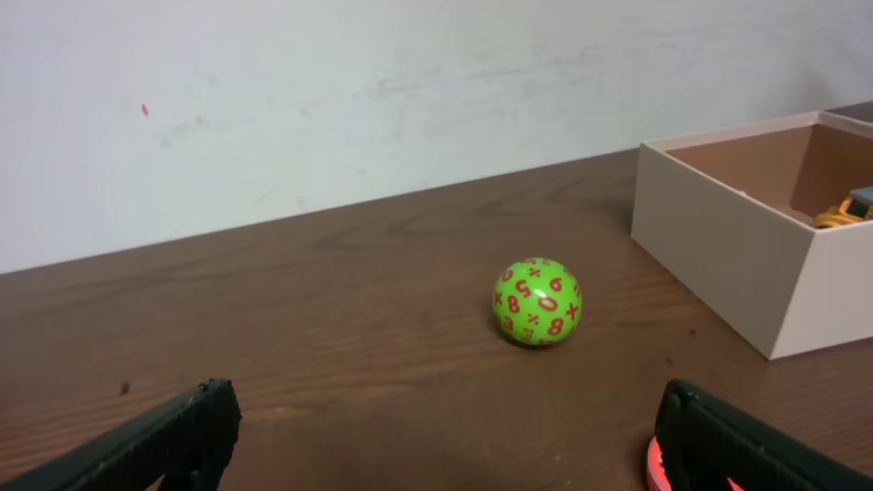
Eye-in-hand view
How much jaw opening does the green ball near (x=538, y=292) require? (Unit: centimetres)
6.3

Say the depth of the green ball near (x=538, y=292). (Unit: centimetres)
30.9

